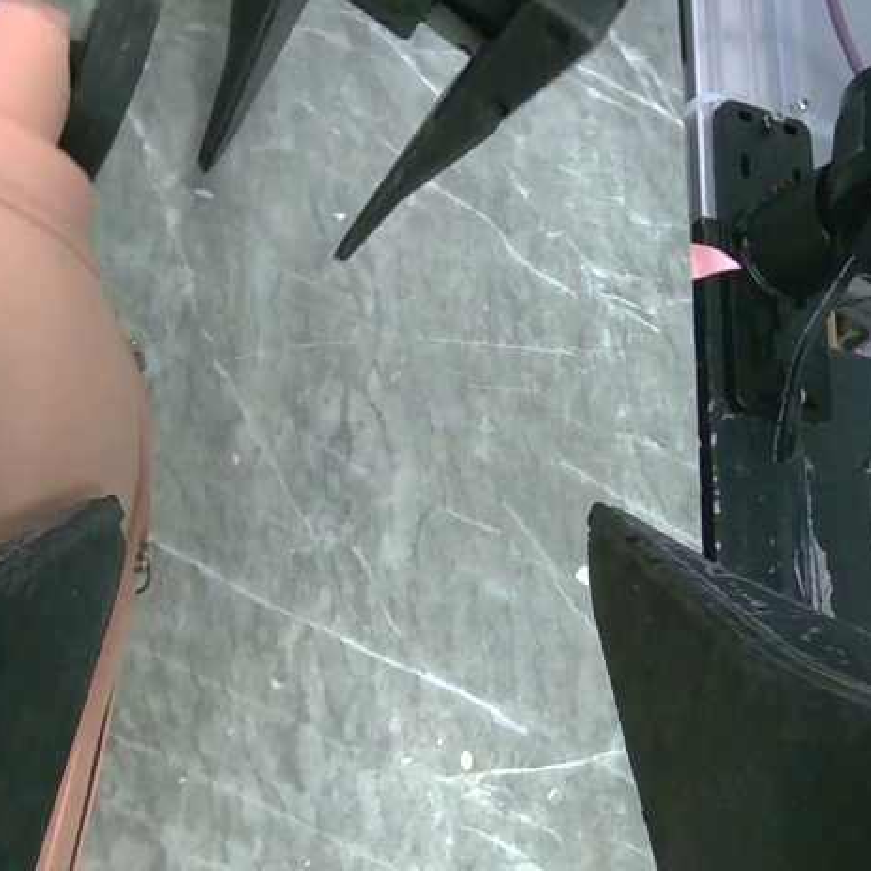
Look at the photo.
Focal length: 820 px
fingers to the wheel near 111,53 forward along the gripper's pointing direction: 96mm
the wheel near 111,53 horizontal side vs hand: Left
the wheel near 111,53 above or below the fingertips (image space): Above
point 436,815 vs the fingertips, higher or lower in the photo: Lower
